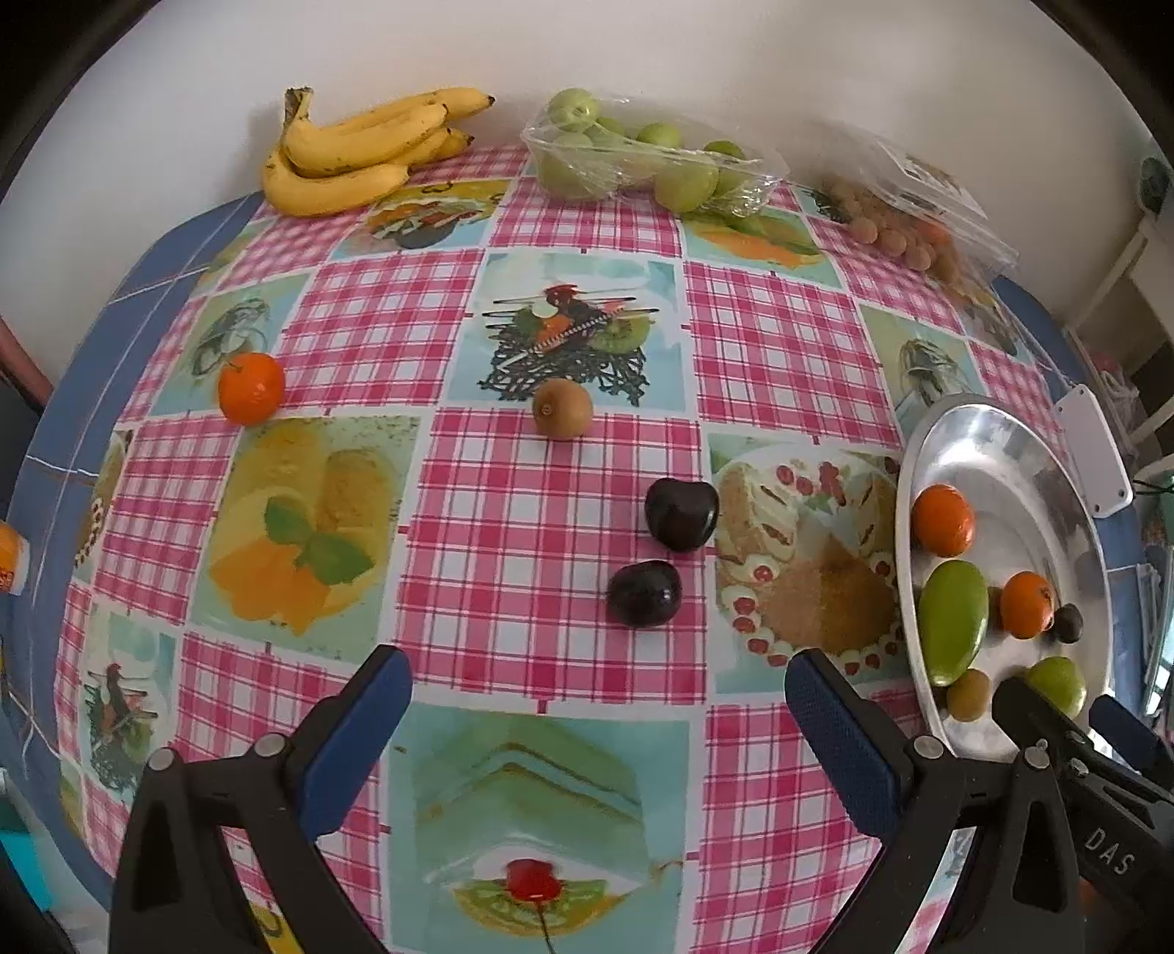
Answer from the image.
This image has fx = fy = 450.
(1) in this photo, which way does the mandarin have to slide to end up at the kiwi: right or left?
Solution: right
(2) Is the kiwi less than 0.06 metres wide? (Y/N)
Solution: Y
